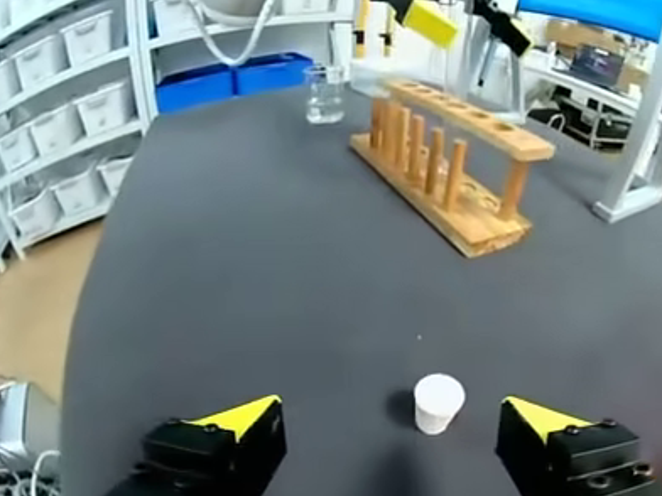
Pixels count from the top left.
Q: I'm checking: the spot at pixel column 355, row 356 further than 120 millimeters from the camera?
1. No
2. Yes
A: 2.
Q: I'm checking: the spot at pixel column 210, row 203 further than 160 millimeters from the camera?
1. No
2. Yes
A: 2.
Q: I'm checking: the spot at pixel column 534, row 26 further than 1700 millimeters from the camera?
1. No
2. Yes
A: 2.
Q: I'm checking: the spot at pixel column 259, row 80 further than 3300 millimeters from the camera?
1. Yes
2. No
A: 2.
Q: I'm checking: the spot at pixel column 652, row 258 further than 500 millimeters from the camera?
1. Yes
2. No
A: 2.
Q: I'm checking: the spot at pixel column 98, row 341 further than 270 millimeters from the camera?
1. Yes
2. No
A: 2.
